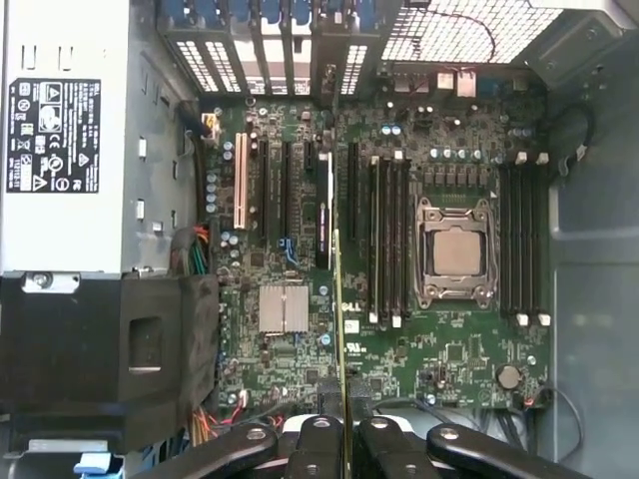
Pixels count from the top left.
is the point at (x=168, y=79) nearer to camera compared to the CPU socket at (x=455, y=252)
Yes.
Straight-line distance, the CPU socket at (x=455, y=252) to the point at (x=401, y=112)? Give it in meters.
0.138
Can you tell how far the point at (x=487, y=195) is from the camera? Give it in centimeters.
37.1
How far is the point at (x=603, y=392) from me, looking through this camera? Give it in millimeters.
305
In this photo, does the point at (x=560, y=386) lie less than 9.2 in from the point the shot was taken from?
No.
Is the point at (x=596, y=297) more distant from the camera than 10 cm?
Yes.
